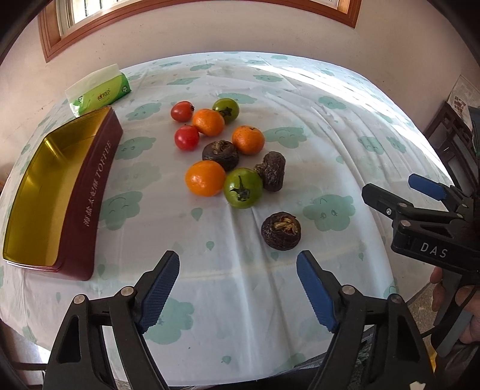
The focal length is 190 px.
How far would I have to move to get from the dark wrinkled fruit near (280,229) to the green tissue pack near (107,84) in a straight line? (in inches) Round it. 16 inches
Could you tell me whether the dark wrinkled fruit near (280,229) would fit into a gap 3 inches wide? yes
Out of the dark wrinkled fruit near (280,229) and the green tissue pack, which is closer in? the dark wrinkled fruit
